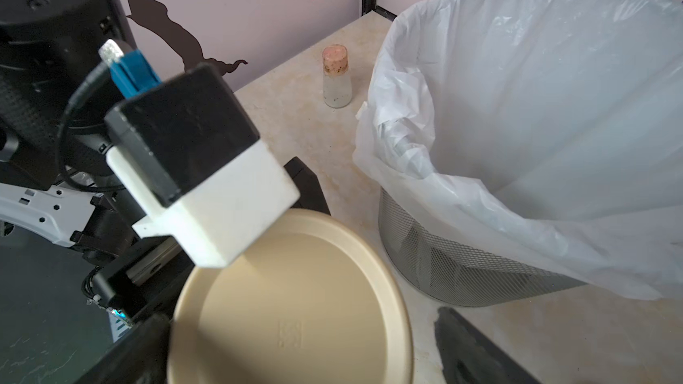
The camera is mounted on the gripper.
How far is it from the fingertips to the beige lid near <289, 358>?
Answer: Roughly 0.010 m.
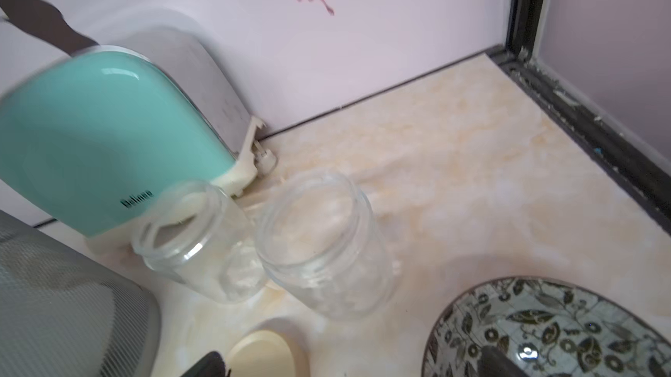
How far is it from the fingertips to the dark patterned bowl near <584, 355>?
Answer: Roughly 0.157 m.
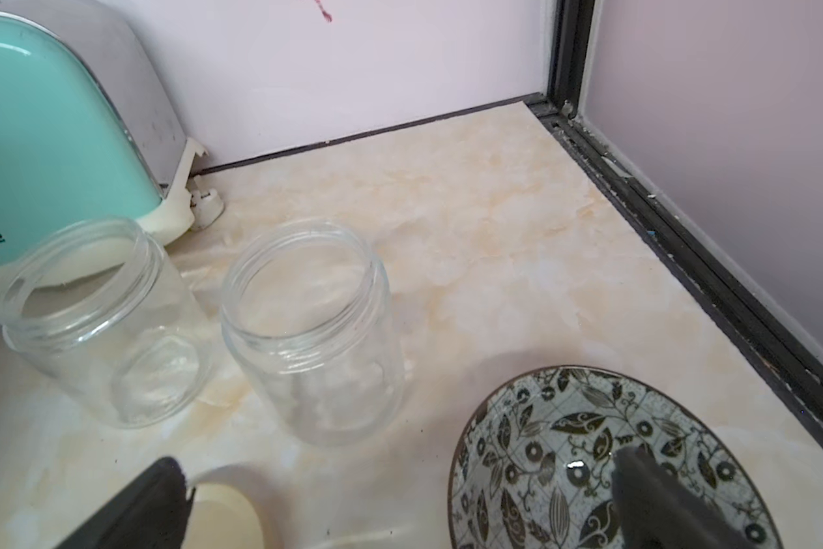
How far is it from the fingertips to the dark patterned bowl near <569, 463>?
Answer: Roughly 0.167 m.
